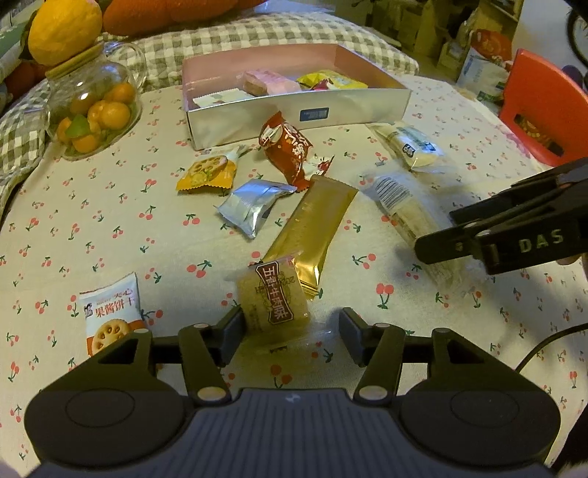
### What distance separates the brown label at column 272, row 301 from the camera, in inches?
5.8 inches

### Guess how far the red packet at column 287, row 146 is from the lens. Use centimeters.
22.1 centimeters

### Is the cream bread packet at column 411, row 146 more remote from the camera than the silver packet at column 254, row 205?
yes

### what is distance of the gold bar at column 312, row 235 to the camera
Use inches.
7.5 inches

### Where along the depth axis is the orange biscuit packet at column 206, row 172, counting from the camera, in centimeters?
21.1 centimeters

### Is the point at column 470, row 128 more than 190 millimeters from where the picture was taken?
yes

